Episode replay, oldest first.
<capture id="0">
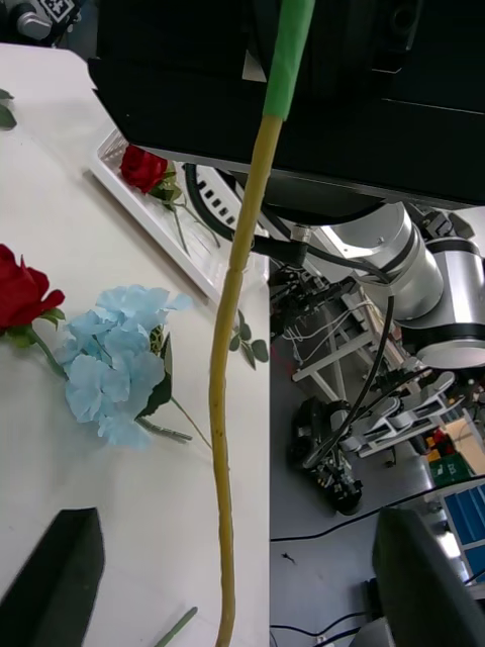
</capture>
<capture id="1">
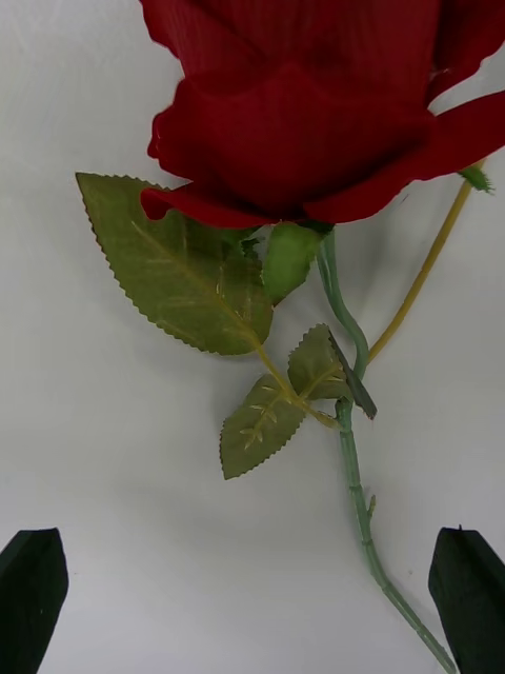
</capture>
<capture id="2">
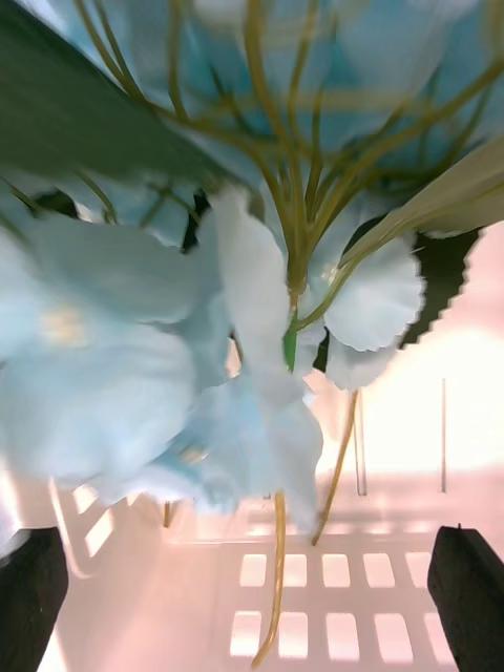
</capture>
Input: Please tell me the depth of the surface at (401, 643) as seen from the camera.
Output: 200 mm
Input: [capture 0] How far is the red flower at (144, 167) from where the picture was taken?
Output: 664 mm
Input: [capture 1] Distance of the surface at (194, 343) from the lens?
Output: 146 mm
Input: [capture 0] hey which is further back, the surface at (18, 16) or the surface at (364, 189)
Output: the surface at (18, 16)
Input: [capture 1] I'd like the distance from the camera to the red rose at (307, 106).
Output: 73 mm
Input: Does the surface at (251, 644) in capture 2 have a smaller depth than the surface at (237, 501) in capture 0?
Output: yes
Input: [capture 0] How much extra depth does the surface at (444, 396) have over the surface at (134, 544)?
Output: 1863 mm
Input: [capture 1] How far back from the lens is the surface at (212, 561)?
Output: 195 mm
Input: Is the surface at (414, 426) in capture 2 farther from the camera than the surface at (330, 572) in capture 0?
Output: no
